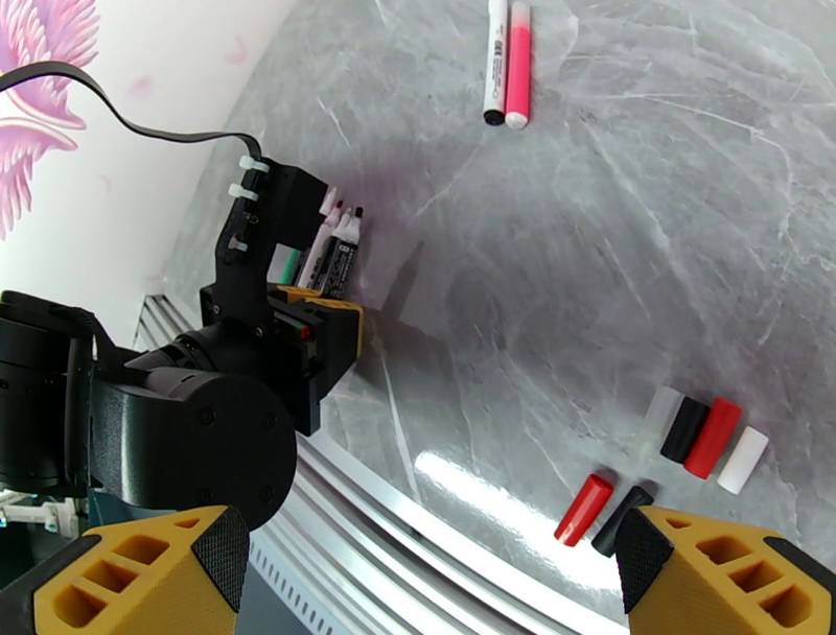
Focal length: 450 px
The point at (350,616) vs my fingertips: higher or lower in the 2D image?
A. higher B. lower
B
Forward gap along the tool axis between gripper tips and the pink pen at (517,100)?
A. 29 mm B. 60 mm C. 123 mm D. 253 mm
D
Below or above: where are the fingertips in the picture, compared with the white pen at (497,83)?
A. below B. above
A
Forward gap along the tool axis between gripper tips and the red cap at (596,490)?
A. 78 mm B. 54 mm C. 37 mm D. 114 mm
A
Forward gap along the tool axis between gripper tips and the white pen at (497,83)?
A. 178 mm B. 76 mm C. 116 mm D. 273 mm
D
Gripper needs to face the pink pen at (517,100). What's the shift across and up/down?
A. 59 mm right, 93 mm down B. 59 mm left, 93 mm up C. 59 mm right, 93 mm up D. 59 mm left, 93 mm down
C
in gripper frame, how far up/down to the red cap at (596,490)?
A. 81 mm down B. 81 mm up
A
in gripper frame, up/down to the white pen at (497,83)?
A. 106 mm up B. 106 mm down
A
